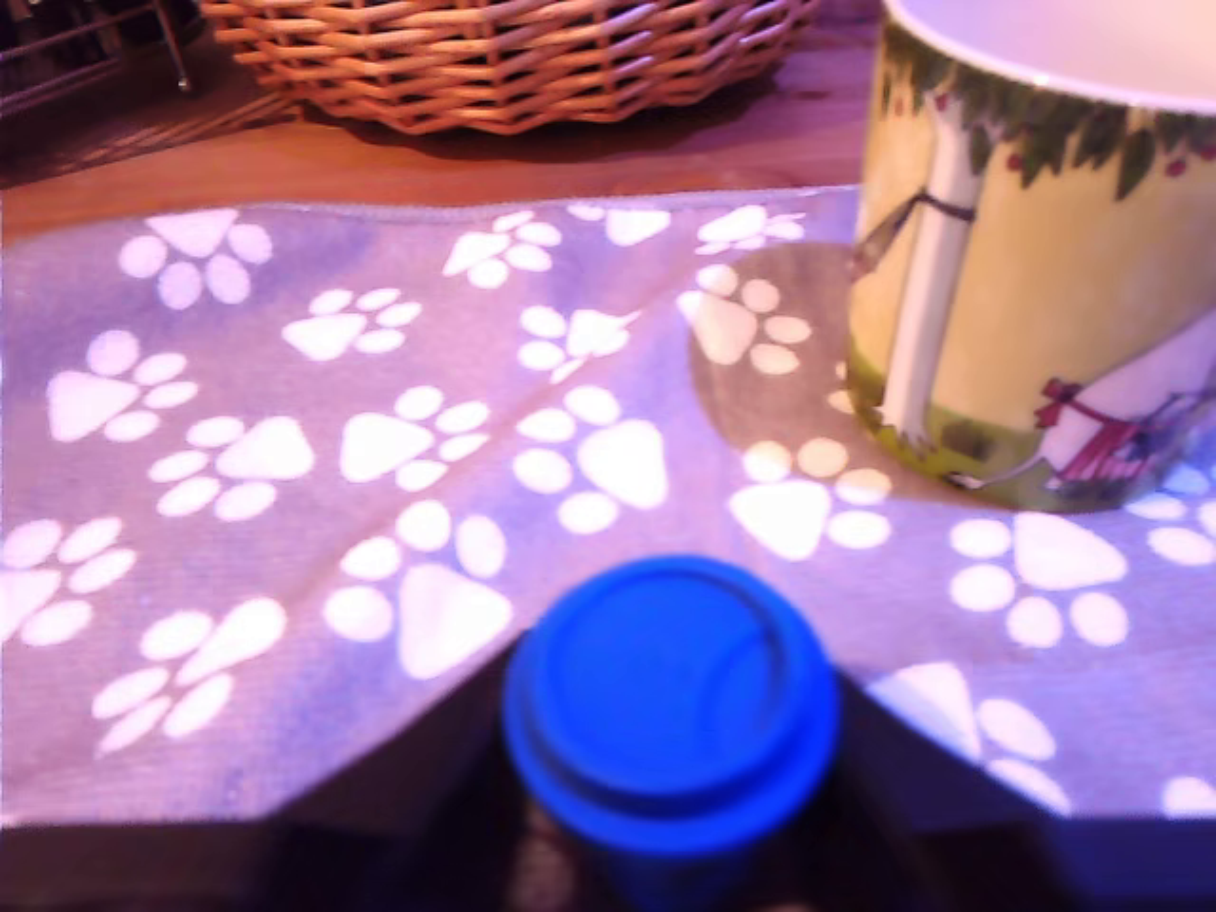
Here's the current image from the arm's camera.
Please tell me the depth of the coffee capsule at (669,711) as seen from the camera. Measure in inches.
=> 3.5 inches
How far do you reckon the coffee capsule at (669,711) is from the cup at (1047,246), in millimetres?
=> 89 millimetres
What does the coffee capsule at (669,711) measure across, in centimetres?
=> 3.4 centimetres
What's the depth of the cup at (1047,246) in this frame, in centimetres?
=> 12.5 centimetres
